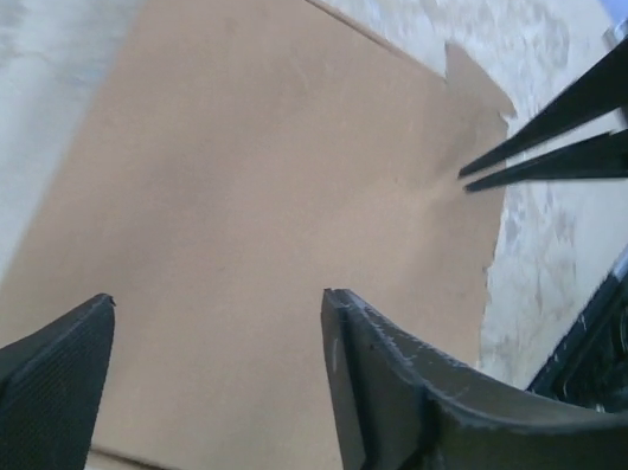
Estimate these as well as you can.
the cardboard seen at (256,186) forward distance from tips along the gripper's pointing direction: 3.9 inches
the cardboard seen at (256,186) lateral side vs the fingertips: Right
